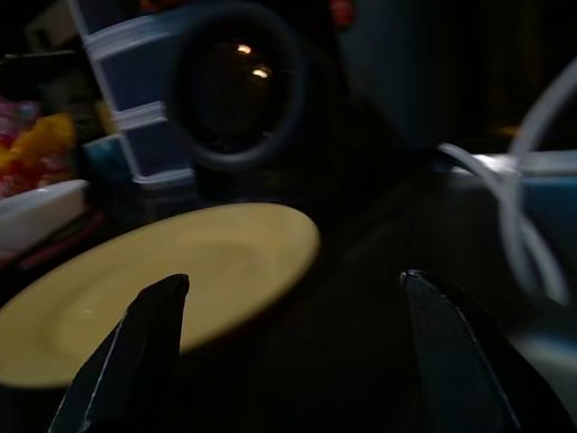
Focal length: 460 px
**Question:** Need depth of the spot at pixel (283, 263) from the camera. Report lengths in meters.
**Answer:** The spot at pixel (283, 263) appears at a camera distance of 0.272m.

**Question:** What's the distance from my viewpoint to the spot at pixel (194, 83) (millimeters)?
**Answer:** The depth of the spot at pixel (194, 83) is 406mm.

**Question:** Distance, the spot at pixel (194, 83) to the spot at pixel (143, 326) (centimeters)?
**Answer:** Going straight from the spot at pixel (194, 83) to the spot at pixel (143, 326) covers 35.7cm.

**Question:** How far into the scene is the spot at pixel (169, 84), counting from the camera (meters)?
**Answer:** The distance between the lens and the spot at pixel (169, 84) is 0.402m.

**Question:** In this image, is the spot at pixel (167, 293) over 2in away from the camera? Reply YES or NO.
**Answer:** YES.

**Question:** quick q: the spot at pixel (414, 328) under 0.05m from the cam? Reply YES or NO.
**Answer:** NO.

